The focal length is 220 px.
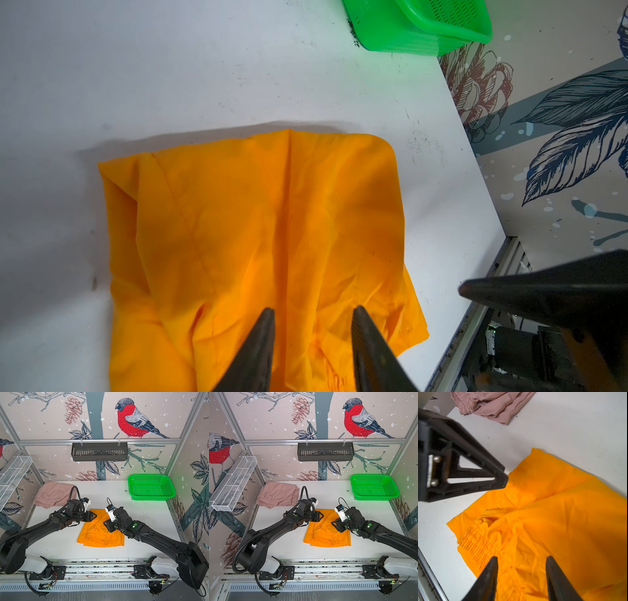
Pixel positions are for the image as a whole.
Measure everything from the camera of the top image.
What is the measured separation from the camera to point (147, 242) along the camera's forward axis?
0.138 metres

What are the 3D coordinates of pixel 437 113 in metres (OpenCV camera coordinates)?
(0.267, -0.153, 0.471)

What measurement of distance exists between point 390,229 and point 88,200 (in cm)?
25.5

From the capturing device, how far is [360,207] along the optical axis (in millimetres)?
232

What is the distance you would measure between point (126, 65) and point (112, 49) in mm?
15

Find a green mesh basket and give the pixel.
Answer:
(407, 40)

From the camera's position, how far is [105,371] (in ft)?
0.466

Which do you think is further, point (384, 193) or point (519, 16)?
point (519, 16)

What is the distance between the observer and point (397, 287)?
0.220 meters

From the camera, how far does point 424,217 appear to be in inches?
14.53

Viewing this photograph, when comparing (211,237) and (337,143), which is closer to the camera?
(211,237)

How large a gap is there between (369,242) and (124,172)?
0.681 ft

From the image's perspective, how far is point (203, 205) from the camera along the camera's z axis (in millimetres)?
158

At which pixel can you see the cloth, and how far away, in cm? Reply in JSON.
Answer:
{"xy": [255, 221], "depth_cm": 16.7}

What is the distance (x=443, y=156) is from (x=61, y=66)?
0.534m

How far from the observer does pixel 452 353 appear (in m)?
0.336

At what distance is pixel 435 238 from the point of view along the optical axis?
37.3 centimetres

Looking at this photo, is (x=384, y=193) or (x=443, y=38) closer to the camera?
(x=384, y=193)

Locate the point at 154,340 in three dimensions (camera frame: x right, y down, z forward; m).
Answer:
(-0.100, 0.089, 0.140)
